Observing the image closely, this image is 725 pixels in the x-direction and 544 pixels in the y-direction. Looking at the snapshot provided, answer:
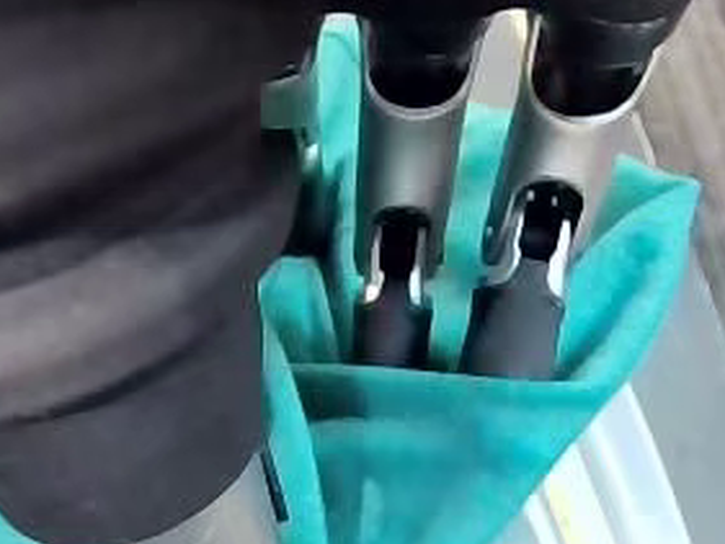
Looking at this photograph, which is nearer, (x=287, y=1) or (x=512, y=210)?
(x=287, y=1)

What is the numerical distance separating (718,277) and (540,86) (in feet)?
1.11

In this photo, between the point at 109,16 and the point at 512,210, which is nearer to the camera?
the point at 109,16

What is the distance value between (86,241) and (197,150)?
0.033ft

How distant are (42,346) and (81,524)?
0.02 metres

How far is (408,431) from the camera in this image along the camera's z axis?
0.12 meters

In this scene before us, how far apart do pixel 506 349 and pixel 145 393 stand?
0.233 ft

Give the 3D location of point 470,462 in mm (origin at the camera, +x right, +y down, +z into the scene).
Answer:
(17, 29, 118)

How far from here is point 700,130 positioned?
1.336 ft

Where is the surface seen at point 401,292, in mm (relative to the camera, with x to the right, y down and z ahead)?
(6, 4, 133)

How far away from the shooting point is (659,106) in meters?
0.41

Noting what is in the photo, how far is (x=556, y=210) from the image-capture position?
118mm

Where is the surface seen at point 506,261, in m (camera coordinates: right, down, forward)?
(0.021, -0.001, 0.119)

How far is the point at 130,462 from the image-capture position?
2.52 inches

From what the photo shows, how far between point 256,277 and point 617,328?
7.5 cm

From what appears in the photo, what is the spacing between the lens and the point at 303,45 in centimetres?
6.7

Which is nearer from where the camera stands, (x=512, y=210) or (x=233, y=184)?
(x=233, y=184)

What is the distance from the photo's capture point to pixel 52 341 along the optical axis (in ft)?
0.18

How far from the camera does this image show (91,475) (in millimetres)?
62

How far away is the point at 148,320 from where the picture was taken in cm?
5.6

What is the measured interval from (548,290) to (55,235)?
0.08m
